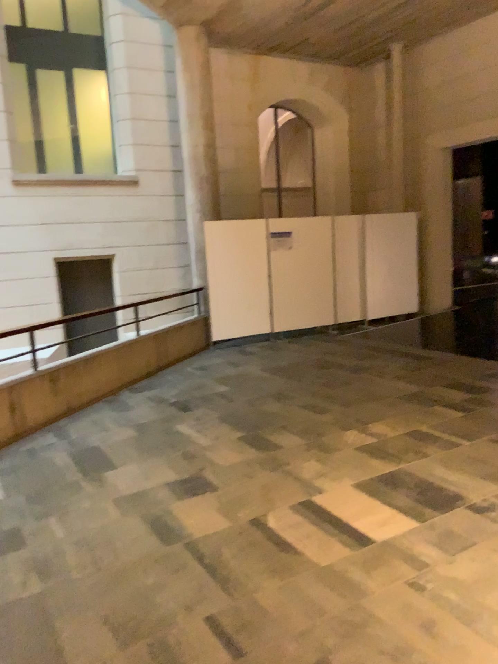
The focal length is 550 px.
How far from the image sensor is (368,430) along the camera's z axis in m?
4.41

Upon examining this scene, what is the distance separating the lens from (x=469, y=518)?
302 centimetres

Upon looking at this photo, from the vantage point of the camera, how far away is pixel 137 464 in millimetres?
4027

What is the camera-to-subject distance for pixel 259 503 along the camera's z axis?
3.33 m

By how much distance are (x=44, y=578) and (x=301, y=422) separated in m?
2.52

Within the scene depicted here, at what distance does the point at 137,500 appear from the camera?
345 centimetres

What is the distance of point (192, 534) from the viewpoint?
9.88 feet

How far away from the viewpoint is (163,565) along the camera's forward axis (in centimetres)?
273

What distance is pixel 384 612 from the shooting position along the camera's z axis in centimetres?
231

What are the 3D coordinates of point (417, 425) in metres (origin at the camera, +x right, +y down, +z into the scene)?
(1.35, 0.77, 4.44)

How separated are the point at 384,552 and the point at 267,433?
188cm

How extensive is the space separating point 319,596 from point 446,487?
1.33m

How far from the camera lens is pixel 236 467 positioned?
153 inches

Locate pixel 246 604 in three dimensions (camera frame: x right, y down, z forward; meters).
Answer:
(-0.02, 1.20, 2.40)

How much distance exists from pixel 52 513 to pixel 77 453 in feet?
3.17

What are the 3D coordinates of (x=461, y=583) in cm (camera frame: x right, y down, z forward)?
(95, 114, 246)
